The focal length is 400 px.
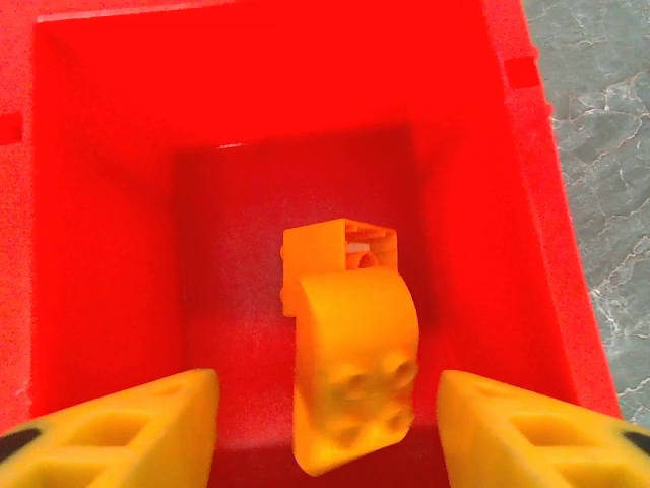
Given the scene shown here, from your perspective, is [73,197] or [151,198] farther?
[151,198]

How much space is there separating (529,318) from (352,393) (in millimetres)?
48

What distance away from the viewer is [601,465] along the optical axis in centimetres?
5.7

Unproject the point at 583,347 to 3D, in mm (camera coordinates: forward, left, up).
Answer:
(76, -49, -21)

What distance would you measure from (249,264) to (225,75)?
69 millimetres

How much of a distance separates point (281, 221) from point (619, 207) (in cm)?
13.8

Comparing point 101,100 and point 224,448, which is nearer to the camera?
point 101,100

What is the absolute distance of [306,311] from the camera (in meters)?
0.104

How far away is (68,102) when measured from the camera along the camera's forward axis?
0.328ft

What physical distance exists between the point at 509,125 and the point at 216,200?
0.361ft

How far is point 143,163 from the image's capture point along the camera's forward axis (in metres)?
0.137

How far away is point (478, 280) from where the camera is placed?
0.112 m

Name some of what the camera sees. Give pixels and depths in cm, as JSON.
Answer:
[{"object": "square orange brick", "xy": [340, 249], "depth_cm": 12.0}]

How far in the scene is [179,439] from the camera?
0.071 metres

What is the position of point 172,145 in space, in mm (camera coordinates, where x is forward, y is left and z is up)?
(153, 61, 37)

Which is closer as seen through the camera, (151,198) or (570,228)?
(570,228)

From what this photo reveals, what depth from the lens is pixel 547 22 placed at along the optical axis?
0.173 meters

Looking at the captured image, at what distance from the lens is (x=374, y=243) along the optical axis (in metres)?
0.135
